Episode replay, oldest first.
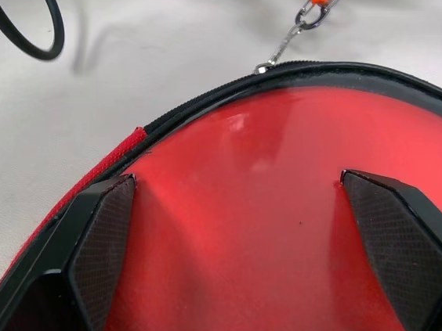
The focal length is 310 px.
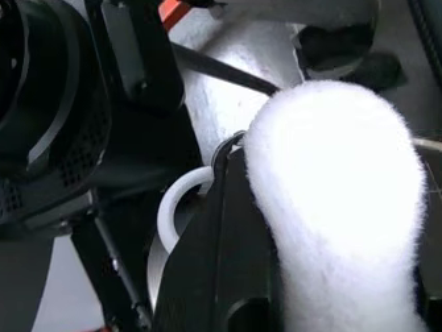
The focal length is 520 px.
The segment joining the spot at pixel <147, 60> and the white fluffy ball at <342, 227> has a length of 117 mm.
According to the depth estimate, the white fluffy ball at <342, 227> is 65 mm from the camera.
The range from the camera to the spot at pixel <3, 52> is 147 mm.
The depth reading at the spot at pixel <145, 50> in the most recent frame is 167 mm.
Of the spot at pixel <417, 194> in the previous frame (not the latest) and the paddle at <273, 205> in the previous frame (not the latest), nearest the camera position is the spot at pixel <417, 194> in the previous frame (not the latest).
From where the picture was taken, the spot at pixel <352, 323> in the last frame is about 63 mm away.
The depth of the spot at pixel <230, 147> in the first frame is 107 mm.
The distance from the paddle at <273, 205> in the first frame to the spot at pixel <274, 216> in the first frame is 3 mm.
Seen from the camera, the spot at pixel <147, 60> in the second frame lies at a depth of 167 mm.
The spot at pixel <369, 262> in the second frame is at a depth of 64 mm.
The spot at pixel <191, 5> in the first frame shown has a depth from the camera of 170 mm.
